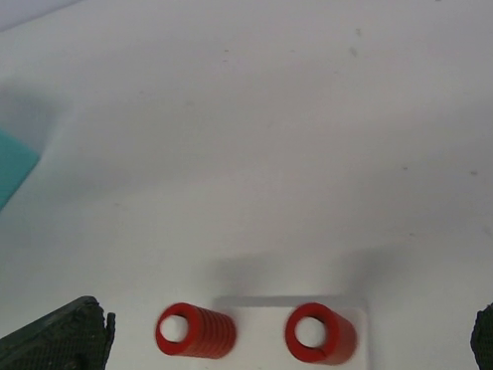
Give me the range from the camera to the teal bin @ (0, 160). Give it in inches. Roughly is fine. I'd say 16 in.
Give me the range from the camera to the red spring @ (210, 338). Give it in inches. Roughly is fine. I'd say 9 in.
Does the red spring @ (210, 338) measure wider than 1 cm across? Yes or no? Yes
